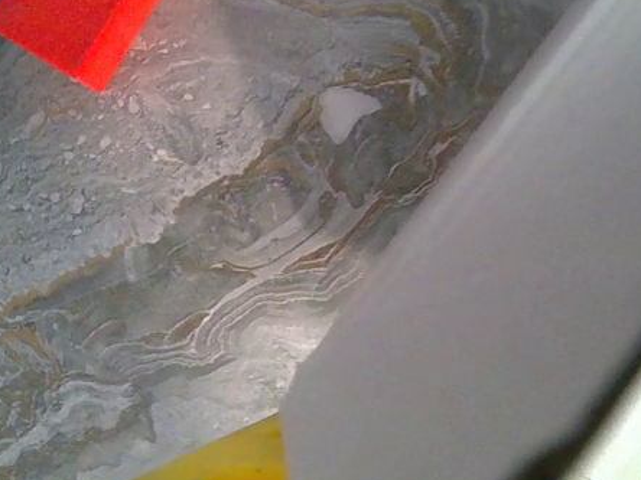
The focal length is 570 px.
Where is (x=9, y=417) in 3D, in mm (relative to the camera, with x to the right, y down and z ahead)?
(-107, 61, 195)

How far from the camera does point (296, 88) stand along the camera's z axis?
196 mm

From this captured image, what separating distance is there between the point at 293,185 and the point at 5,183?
0.10 m

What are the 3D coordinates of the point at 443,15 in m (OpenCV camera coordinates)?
(0.044, -0.081, 0.201)

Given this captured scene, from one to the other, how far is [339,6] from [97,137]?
9.4 cm

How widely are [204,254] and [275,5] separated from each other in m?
0.09

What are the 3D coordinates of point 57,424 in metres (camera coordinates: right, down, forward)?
(-0.092, 0.064, 0.197)

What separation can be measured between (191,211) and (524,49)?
0.442ft

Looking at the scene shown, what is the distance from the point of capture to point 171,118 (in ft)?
0.63

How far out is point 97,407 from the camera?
199 mm

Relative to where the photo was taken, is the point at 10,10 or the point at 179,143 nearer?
the point at 10,10

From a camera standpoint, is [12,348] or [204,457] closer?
[204,457]

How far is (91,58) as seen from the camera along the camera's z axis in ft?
0.52

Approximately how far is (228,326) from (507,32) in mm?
147

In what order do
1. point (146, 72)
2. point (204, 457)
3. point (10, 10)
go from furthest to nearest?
point (146, 72)
point (10, 10)
point (204, 457)

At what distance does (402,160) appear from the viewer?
0.20m

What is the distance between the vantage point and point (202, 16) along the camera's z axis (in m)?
0.19

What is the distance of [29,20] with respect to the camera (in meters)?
0.15

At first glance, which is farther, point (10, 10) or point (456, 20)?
point (456, 20)

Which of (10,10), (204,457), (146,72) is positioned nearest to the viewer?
(204,457)

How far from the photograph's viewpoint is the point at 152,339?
0.20m

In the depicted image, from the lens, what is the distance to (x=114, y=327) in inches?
7.74
